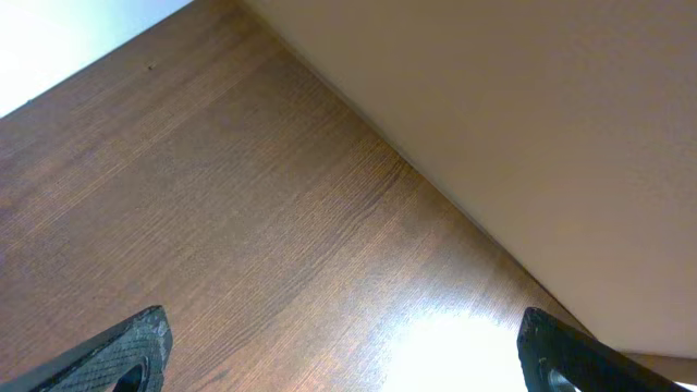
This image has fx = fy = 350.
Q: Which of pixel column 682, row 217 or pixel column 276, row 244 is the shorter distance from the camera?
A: Pixel column 682, row 217 is nearer.
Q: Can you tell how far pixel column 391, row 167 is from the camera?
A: Somewhere near 20.9 inches.
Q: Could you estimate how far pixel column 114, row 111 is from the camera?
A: Estimated at 18.6 inches.
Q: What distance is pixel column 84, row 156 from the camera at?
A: The depth is 17.7 inches.
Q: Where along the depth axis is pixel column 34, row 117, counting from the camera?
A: Looks like 17.8 inches.
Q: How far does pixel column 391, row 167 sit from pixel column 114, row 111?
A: Close to 15.4 inches.
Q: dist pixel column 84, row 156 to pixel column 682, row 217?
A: roughly 25.7 inches
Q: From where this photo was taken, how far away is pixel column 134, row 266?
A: That's 16.8 inches.
